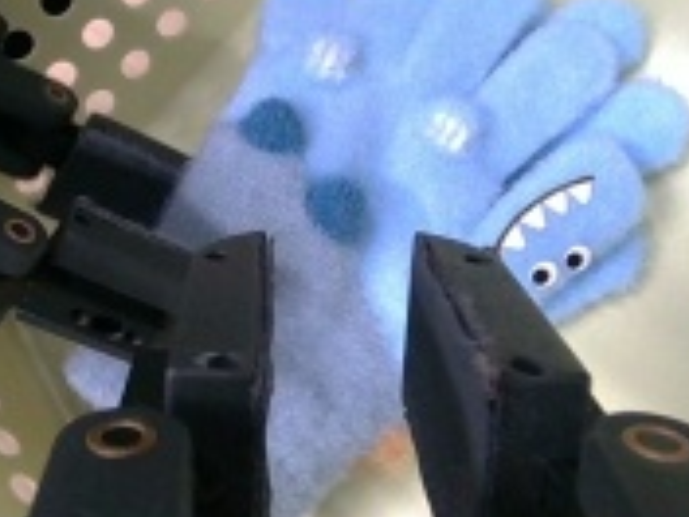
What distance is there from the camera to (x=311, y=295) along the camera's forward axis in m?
0.164

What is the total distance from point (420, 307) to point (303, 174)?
0.238ft

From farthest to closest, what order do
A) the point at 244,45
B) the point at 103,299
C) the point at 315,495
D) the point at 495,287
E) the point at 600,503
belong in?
1. the point at 244,45
2. the point at 315,495
3. the point at 103,299
4. the point at 495,287
5. the point at 600,503

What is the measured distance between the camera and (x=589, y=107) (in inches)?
7.16

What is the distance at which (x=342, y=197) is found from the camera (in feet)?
0.551

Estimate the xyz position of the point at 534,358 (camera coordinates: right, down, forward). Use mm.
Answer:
(17, 9, 79)

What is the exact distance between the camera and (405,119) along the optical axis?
18.1cm

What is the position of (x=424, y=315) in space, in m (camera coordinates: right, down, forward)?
(0.009, 0.007, 0.100)

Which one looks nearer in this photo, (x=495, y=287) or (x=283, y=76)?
(x=495, y=287)

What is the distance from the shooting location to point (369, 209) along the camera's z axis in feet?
0.562

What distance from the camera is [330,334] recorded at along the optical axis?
0.533 ft

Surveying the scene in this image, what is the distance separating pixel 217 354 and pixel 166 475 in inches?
0.56

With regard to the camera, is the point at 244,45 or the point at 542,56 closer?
the point at 542,56

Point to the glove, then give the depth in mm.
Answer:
(444, 139), 177 mm

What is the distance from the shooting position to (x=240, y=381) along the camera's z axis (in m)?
0.072

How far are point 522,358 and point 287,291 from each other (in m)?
0.089

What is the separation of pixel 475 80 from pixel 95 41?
10.1 cm

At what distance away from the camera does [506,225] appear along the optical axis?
0.171m
